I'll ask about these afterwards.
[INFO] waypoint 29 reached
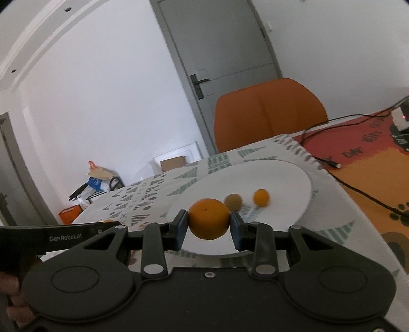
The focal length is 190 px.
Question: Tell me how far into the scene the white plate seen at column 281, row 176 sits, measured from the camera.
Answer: 10.9 inches

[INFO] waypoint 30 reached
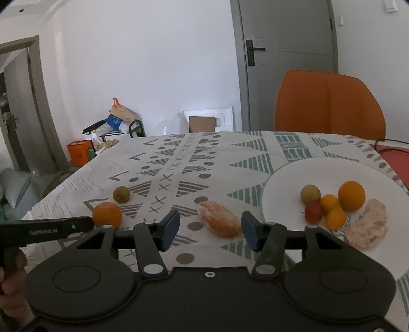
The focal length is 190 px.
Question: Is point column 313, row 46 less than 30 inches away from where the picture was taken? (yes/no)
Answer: no

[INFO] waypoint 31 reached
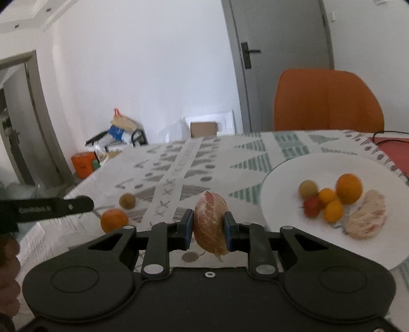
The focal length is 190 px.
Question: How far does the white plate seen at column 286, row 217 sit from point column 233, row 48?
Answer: 62.0 inches

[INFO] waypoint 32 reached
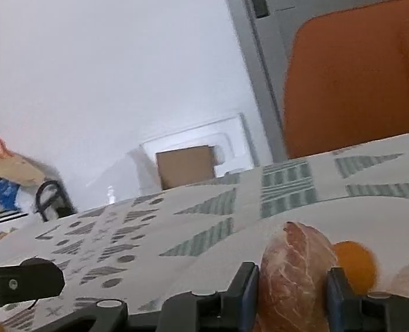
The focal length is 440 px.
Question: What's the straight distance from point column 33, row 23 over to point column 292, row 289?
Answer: 79.1 inches

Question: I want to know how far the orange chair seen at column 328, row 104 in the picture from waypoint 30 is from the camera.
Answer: 23.9 inches

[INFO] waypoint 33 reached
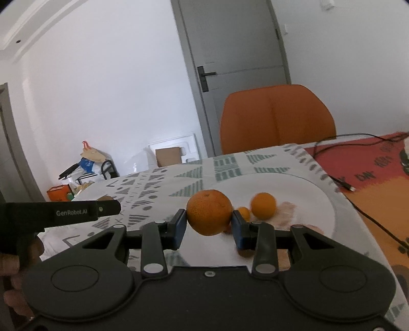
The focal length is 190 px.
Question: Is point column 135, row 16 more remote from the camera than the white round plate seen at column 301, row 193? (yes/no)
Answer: yes

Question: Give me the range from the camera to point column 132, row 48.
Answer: 55.7 inches

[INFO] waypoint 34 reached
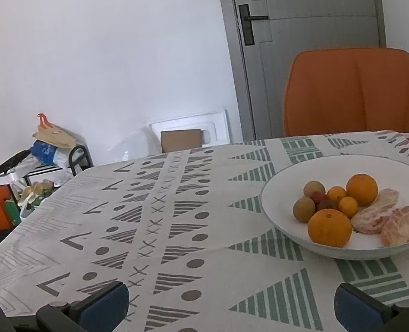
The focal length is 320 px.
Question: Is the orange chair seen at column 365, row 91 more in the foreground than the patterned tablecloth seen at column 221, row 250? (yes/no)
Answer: no

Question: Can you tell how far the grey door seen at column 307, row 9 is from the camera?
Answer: 61.5 inches

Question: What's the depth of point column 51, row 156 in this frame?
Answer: 72.6 inches

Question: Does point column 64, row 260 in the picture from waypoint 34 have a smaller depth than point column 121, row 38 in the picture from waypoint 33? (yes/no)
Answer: yes

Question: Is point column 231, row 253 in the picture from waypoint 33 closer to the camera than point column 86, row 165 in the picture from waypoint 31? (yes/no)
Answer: yes

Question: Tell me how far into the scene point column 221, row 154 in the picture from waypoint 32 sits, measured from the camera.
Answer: 71.8 inches

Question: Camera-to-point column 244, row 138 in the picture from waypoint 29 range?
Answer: 29.1 inches

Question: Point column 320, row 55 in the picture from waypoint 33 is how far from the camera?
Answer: 35.5 inches

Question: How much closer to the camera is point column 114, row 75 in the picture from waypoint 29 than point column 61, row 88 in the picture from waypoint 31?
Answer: 10.0 inches

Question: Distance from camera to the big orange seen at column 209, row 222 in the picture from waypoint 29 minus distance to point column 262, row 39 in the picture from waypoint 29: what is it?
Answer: -50.5 inches

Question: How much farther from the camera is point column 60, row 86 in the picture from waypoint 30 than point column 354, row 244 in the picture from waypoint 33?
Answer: 64.2 inches

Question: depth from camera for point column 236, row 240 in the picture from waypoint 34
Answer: 13.7 inches

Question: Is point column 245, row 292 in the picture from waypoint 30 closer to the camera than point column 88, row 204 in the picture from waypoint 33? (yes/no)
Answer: yes

